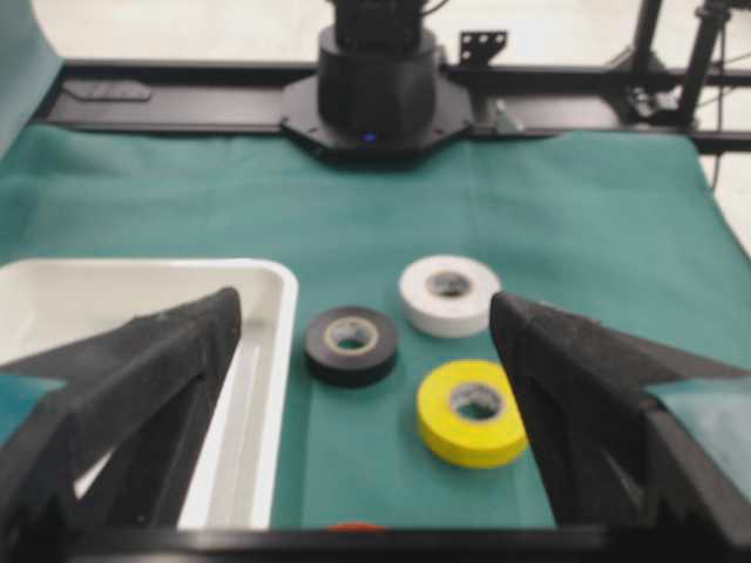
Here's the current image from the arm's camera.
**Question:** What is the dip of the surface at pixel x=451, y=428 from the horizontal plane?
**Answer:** 2 deg.

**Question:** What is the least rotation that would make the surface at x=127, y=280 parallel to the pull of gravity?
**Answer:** 16 deg.

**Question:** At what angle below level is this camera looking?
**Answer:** 39 deg.

